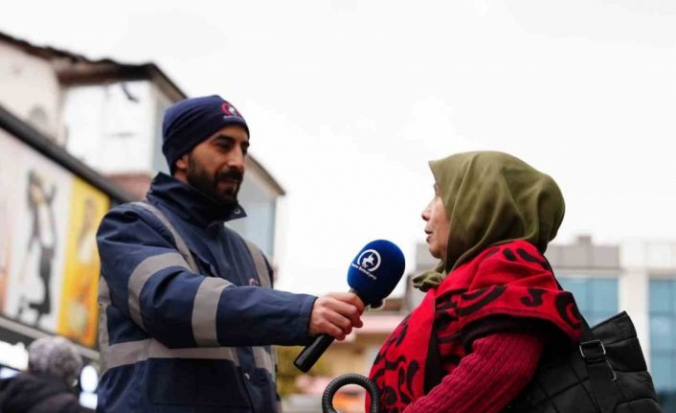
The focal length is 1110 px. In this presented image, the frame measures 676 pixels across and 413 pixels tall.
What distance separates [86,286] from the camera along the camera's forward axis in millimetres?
17453

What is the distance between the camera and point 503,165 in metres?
2.70

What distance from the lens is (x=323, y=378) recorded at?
4672 cm

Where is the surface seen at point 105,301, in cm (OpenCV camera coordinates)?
(-68, 28, 323)

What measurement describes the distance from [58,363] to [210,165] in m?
2.12

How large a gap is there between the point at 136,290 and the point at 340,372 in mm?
50519

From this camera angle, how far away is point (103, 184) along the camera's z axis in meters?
18.8

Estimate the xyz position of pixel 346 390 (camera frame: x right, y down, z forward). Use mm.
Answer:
(349, 7881, 47625)

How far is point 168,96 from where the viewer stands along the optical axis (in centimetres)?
2439

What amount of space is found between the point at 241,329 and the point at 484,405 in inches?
29.3

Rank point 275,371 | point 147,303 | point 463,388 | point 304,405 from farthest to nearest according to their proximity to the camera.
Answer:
1. point 304,405
2. point 275,371
3. point 147,303
4. point 463,388

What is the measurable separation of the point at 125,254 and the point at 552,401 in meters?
1.31

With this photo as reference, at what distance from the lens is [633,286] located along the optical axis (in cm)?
5369

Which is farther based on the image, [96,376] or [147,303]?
[96,376]

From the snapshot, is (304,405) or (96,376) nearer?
(96,376)

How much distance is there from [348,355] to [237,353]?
53.4 metres

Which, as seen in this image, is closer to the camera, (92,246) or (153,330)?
(153,330)

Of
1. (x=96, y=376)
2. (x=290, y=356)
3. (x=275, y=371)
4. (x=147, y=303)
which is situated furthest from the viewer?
(x=290, y=356)

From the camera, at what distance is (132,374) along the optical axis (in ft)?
10.1

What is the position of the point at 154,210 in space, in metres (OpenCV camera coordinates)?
(-0.55, 0.01, 3.31)

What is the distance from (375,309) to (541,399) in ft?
2.27

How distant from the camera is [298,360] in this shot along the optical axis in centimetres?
268

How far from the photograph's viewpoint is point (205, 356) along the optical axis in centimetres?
310
